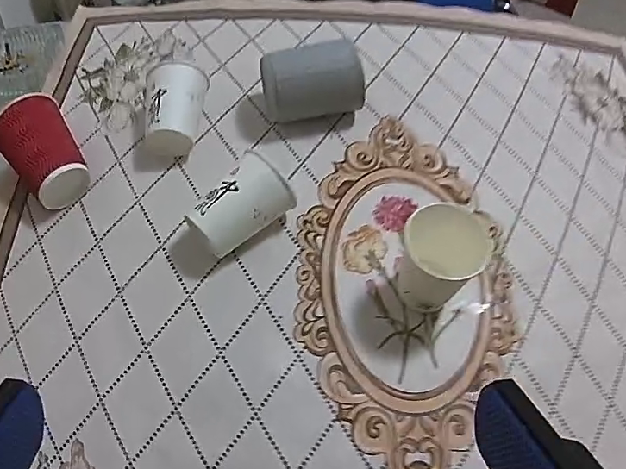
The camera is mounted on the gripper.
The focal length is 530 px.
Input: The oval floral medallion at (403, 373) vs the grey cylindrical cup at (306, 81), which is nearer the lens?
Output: oval floral medallion
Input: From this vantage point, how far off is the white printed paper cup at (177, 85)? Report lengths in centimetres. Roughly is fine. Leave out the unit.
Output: 55
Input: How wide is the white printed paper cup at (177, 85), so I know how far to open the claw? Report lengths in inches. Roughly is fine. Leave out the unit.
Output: 2
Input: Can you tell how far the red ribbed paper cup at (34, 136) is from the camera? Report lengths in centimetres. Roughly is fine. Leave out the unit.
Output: 51
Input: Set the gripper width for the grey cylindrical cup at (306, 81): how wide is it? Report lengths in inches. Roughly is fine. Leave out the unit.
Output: 3
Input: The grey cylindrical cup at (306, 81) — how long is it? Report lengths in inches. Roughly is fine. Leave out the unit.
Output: 4
